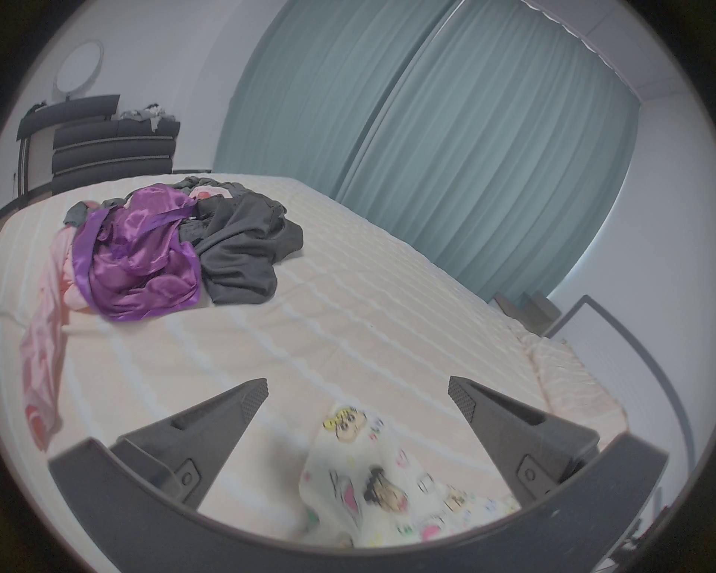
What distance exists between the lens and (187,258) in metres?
0.198

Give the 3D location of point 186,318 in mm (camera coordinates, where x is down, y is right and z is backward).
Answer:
(39, -213, -189)

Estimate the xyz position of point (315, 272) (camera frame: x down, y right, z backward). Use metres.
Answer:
(-0.031, -0.090, -0.412)

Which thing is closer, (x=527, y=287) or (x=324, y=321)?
(x=324, y=321)

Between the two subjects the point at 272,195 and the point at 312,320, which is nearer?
the point at 312,320

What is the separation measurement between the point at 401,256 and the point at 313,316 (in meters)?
0.590

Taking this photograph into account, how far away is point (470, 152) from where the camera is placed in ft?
3.066

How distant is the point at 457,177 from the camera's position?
1.028 meters

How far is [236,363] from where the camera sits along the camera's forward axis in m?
0.192

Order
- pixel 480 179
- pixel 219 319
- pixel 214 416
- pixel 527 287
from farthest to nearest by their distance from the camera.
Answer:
pixel 527 287
pixel 480 179
pixel 219 319
pixel 214 416

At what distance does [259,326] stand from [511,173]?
1.489 metres

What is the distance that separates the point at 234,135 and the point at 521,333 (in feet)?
9.011

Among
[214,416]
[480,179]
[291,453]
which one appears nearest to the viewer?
[214,416]

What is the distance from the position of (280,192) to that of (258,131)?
1.257 metres

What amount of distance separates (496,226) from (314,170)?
135.7cm

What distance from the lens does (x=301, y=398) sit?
0.655ft

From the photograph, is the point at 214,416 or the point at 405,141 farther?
the point at 405,141

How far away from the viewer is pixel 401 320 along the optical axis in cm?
42.8

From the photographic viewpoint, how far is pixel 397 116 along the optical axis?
975 mm

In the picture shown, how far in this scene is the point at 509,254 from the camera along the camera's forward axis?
1.098m

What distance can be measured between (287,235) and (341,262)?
0.175 meters

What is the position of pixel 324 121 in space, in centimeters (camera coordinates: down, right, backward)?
(-121.7, -24.3, -113.9)

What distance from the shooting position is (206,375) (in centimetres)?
16.2
